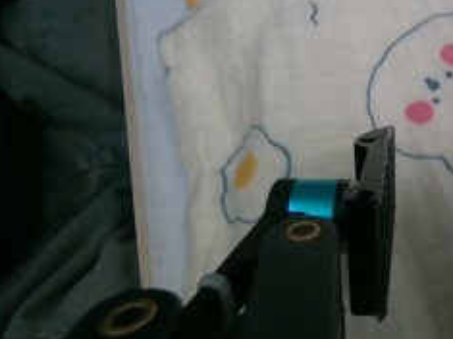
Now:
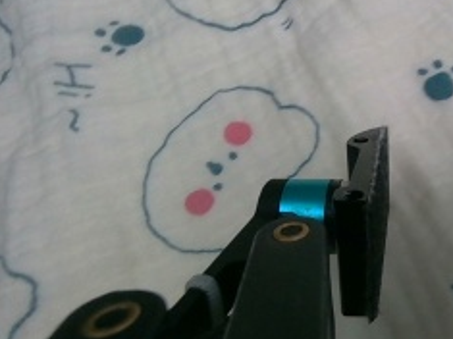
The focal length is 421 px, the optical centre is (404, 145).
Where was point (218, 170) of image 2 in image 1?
[435, 86]
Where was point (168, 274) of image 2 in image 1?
hidden
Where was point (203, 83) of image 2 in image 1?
[419, 6]
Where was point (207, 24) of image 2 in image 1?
out of view
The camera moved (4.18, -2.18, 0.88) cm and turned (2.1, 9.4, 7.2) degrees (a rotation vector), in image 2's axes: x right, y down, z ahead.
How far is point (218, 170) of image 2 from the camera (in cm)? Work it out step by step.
In image 1: (435, 86)
Lens distortion: small
Without the rotation = (435, 86) rotated by (-2.1, -9.4, -7.2) degrees = (359, 102)
Parallax in x = 359 - 218 = 141 px
Pixels from centre = 359 - 404 = -45 px
Depth = (focal length * move right - pixels from centre * move ahead) / parallax = (421 * 4.18 - (-45) * 0.88) / 141 = (1759.78 - (-39.6)) / 141 = 1799.38 / 141 = 12.8 cm
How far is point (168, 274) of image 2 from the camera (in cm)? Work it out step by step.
In image 1: hidden, so can't triangulate
Depth: about 11.2 cm
